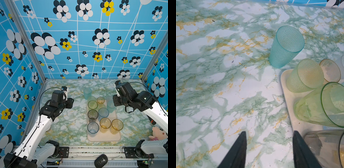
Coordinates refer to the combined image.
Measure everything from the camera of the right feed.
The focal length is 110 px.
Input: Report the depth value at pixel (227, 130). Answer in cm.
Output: 29.8
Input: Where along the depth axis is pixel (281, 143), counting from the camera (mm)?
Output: 311
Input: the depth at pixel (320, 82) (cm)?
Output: 26.6
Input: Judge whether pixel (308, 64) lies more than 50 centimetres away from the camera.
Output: no
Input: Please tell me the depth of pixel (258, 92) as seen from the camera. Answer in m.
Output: 0.337
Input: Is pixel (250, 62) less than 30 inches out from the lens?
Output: yes
